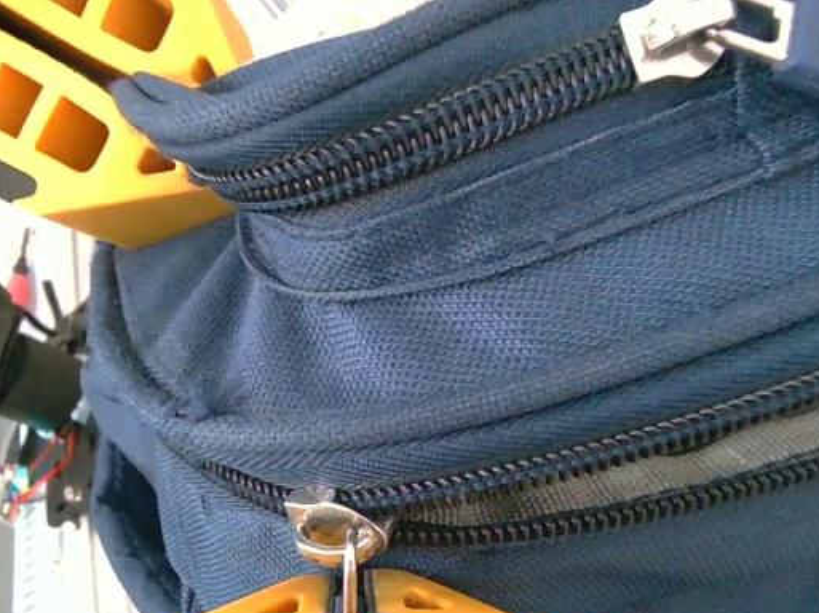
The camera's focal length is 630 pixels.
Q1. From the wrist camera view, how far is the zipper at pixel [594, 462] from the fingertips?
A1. Around 4.1 cm.

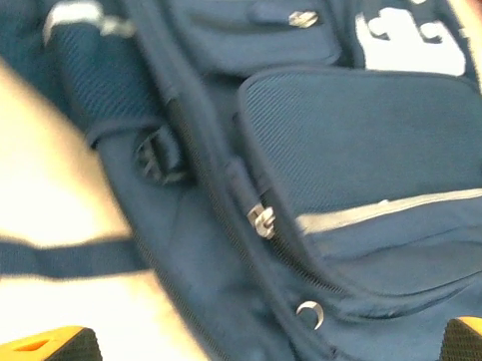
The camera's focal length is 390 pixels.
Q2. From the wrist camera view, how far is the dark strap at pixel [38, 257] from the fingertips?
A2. Around 19.4 cm.

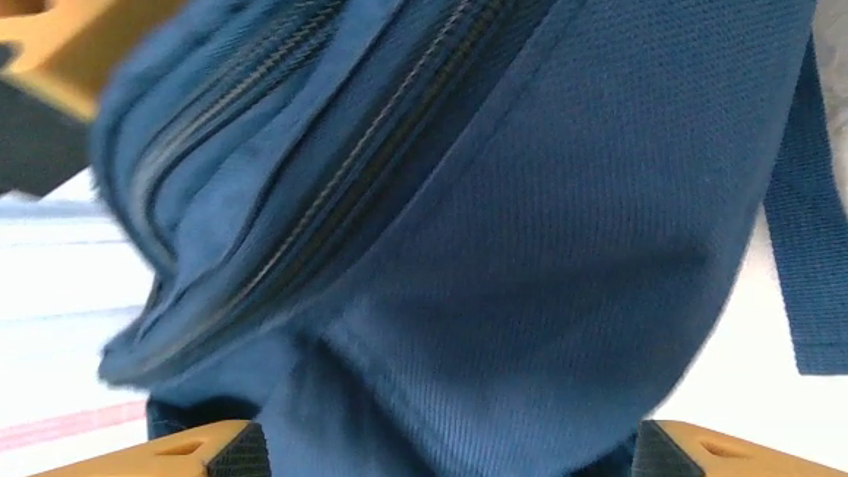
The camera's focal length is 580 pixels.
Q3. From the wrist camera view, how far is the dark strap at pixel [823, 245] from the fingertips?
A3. Around 15.1 cm.

